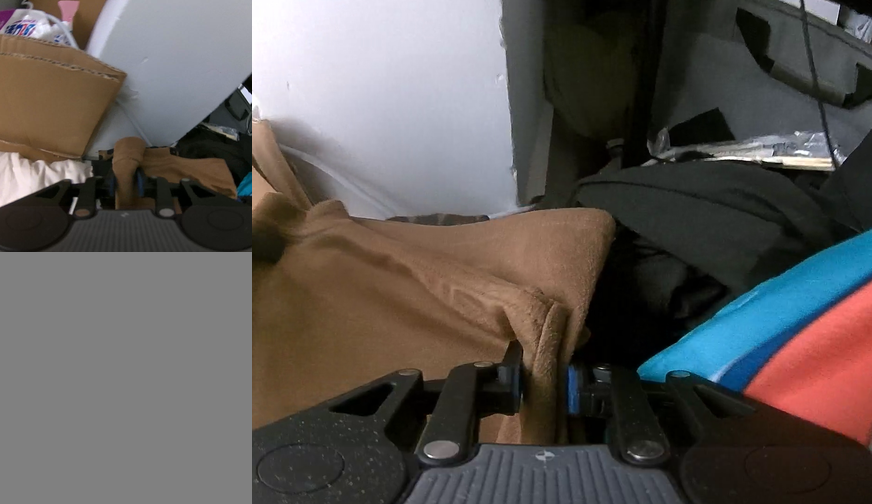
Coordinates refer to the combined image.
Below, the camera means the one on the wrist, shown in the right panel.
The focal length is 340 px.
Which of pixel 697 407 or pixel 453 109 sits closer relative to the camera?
pixel 697 407

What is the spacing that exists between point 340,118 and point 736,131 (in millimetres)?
387

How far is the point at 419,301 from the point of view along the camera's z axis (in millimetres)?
164

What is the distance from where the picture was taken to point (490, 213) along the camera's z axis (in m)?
0.293

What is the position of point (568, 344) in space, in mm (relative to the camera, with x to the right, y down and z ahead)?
(2, 31, 116)

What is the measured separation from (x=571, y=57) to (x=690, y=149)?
7.90 inches

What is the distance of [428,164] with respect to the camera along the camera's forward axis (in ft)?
0.839

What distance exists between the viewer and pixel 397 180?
26.7 cm

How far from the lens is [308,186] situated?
261 millimetres

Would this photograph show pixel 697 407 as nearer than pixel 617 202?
Yes

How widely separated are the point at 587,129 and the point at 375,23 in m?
0.335

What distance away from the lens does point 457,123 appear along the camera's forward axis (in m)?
0.230

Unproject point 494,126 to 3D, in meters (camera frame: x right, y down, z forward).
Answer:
(-0.047, -0.089, 0.233)

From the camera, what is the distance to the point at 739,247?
152mm

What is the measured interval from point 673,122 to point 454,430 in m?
0.385

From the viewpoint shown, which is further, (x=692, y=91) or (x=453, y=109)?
(x=692, y=91)

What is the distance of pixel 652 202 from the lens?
17.9cm
